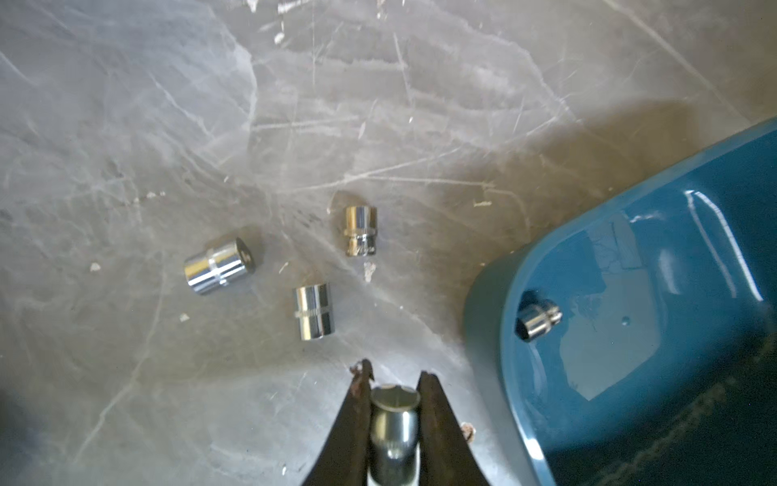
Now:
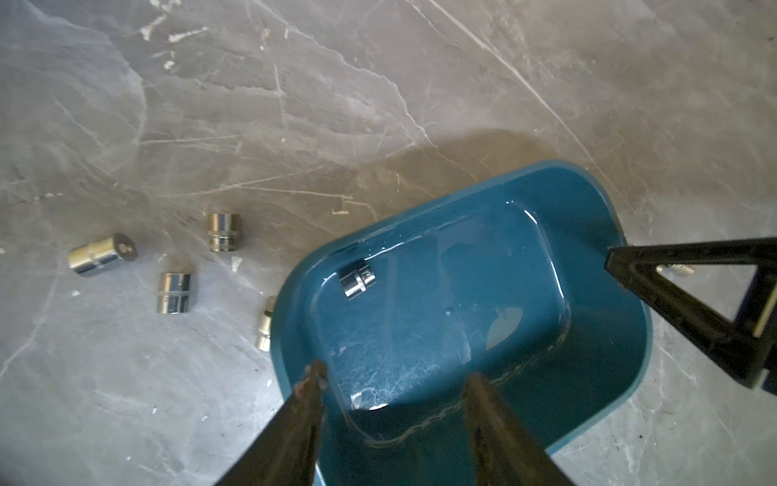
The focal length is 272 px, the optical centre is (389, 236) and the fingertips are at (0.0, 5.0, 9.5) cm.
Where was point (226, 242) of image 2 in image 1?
[365, 243]
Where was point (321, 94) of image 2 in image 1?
[447, 65]
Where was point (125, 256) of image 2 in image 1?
[247, 266]
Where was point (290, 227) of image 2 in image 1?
[427, 224]
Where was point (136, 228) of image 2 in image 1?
[251, 231]
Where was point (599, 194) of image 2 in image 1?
out of view
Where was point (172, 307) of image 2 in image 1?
[315, 329]
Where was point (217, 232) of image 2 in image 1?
[356, 231]
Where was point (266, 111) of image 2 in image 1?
[388, 87]
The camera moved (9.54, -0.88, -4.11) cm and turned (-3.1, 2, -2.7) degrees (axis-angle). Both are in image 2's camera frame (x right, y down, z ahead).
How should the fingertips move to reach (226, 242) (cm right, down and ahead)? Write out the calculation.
Same point in image 1: (365, 243)
Lens distortion: small
Without the rotation = (365, 243) rotated by (3.1, -2, 2.7) degrees = (355, 227)
Parallax in x = 355 − 226 = 129 px
Pixels from centre = 355 − 389 = -34 px
Depth = (focal length × move right − pixels from centre × move ahead) ÷ parallax = (272 × 9.54 − (-34) × (-4.11)) ÷ 129 = (2594.88 − 139.74) ÷ 129 = 2455.14 ÷ 129 = 19.0 cm
Right of the camera = (x − centre x) × depth ÷ focal length = (226 − 389) × 19.0 ÷ 272 = -11.4 cm
Down from the camera = (y − centre y) × depth ÷ focal length = (242 − 236) × 19.0 ÷ 272 = 0.4 cm
Offset = (right, down, depth) − fingertips = (-11.4, 0.4, 19.0) − (0.0, 5.0, 9.5) = (-11.4, -4.6, 9.5) cm
Between the fingers? no
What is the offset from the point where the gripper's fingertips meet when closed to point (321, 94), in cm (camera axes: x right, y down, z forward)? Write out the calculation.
Same point in image 1: (447, 65)
Lens distortion: small
Without the rotation = (447, 65) rotated by (3.1, -2, 2.7) degrees = (448, 48)
Parallax in x = 448 − 321 = 127 px
Pixels from centre = 448 − 389 = 59 px
Depth = (focal length × move right − pixels from centre × move ahead) ÷ parallax = (272 × 9.54 − 59 × (-4.11)) ÷ 127 = (2594.88 − (-242.49)) ÷ 127 = 2837.37 ÷ 127 = 22.3 cm
Right of the camera ≈ -5.6 cm
Down from the camera ≈ -10.9 cm
Offset = (right, down, depth) − fingertips = (-5.6, -10.9, 22.3) − (0.0, 5.0, 9.5) = (-5.6, -15.9, 12.8) cm
Between the fingers? no
